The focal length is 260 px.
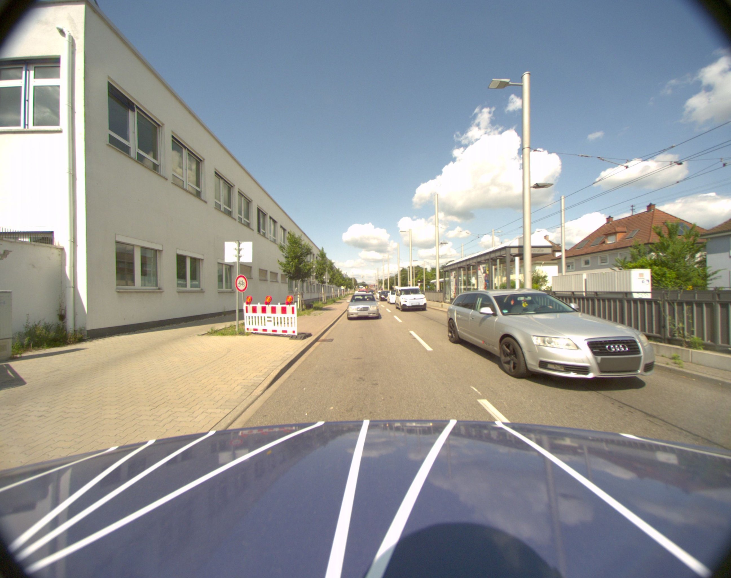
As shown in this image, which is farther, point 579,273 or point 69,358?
point 579,273

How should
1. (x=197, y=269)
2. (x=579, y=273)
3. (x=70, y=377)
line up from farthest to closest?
(x=579, y=273)
(x=197, y=269)
(x=70, y=377)

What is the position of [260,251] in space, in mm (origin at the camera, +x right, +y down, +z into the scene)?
(-8524, -3204, 20590)

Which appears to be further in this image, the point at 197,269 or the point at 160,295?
the point at 197,269

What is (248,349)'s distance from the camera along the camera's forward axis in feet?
23.1

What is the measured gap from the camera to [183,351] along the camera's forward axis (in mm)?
6774

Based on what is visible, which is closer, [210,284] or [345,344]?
[345,344]

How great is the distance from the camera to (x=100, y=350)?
6.86 meters

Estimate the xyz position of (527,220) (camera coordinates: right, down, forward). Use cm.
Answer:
(565, -249, 904)

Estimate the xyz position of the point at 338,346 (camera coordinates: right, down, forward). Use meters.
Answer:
(-0.89, 1.69, 7.95)

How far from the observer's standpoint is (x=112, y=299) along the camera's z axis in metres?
8.27

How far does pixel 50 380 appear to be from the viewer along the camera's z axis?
4.62 metres

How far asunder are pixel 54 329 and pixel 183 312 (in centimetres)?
439

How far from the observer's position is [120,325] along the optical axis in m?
8.54

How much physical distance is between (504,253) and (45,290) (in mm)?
14859

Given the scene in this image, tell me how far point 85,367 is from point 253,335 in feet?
12.5

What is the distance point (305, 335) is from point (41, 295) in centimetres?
716

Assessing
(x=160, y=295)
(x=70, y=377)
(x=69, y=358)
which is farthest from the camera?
(x=160, y=295)

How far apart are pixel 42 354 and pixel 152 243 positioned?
16.2ft

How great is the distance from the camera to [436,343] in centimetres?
785

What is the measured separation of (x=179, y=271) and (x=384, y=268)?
54659 millimetres

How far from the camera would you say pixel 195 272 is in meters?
13.0

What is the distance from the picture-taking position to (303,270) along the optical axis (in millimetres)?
17480
